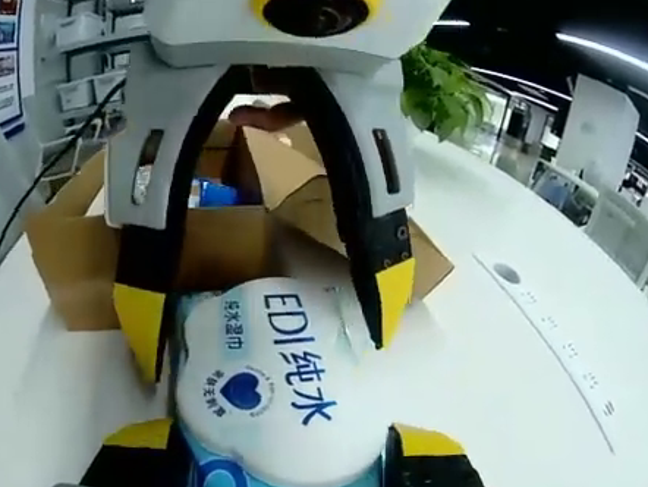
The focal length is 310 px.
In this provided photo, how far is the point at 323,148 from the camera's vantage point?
125mm

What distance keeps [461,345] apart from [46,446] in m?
0.31

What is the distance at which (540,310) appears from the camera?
0.971 feet

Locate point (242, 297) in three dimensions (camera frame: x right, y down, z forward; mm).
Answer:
(-38, 25, 142)

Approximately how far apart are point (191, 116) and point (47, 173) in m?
2.06

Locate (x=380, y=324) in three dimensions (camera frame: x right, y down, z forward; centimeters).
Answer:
(2.6, 3.7, 13.7)

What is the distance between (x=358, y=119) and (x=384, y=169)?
0.076 feet

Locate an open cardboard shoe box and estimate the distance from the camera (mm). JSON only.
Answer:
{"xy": [94, 257], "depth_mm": 147}

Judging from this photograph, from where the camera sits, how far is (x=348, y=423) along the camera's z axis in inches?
3.62

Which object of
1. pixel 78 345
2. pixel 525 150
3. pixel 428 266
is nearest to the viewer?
pixel 78 345

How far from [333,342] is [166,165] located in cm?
9.6

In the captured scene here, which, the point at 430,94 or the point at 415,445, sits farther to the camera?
the point at 430,94

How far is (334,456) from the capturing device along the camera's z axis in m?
0.08

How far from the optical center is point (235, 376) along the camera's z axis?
99 millimetres

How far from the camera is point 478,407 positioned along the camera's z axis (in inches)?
7.08

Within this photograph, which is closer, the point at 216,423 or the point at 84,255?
the point at 216,423

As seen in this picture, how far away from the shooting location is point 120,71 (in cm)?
163.9

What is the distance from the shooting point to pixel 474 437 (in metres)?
0.16
